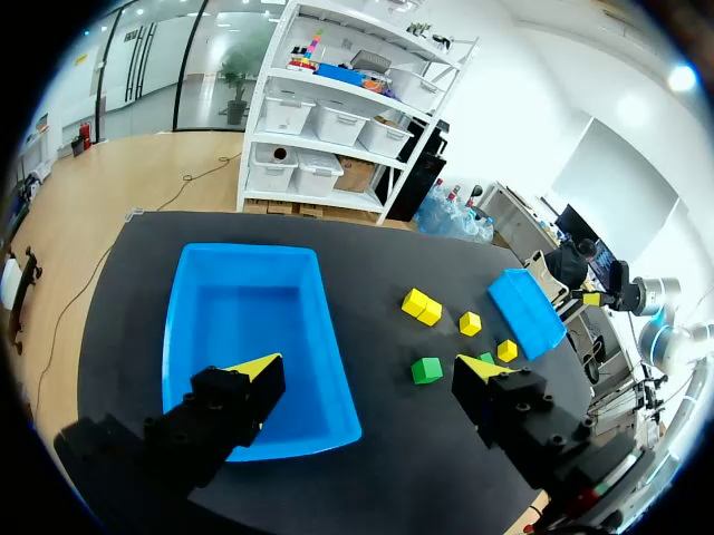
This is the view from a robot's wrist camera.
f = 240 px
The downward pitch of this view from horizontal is 42°.
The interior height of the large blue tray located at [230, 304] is 7 cm.
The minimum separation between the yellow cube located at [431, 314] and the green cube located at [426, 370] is 8 cm.
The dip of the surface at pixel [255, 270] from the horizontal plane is 90°.
